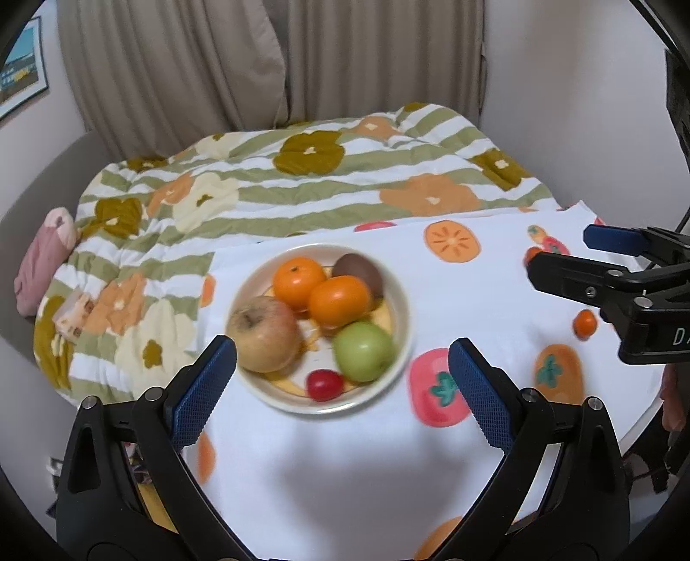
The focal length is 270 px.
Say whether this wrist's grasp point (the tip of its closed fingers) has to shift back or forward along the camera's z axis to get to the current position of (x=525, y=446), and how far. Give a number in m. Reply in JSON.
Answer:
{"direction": "back", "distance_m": 0.086}

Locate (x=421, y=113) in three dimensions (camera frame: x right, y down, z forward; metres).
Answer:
(0.339, -0.647, 0.981)

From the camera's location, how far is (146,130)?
965 millimetres

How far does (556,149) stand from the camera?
74.0cm

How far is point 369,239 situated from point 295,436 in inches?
10.50

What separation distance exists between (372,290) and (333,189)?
547 mm

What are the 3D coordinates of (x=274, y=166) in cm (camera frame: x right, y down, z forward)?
(-23.9, -33.7, 86.1)

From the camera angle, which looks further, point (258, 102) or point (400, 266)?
point (258, 102)

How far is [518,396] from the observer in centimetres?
6.4

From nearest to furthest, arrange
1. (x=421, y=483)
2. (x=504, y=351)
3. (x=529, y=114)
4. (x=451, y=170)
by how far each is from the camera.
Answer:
(x=421, y=483)
(x=504, y=351)
(x=451, y=170)
(x=529, y=114)

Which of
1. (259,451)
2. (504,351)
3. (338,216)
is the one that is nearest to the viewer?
(259,451)

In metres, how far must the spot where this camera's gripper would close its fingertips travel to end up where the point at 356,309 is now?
0.104

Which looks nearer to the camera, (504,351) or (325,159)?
(504,351)

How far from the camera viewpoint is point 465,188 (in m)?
0.711

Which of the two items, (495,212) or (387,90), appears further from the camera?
(387,90)

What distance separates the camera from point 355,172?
0.802m

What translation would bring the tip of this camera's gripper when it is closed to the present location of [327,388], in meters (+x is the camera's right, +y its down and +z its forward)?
(-0.013, 0.074, 0.084)

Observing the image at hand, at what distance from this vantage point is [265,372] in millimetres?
245

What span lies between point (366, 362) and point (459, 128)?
3.454 feet

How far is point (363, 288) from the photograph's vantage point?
0.244 metres

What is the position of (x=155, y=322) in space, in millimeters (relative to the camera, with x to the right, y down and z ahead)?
(-454, 141, 512)

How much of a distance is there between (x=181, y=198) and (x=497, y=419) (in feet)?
3.269

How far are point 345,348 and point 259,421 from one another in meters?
0.119

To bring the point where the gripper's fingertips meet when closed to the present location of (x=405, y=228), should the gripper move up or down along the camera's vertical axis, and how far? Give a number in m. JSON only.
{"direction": "up", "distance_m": 0.088}

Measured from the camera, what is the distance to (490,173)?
2.553ft

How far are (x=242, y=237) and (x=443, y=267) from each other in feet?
1.758

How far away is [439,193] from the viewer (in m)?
0.712
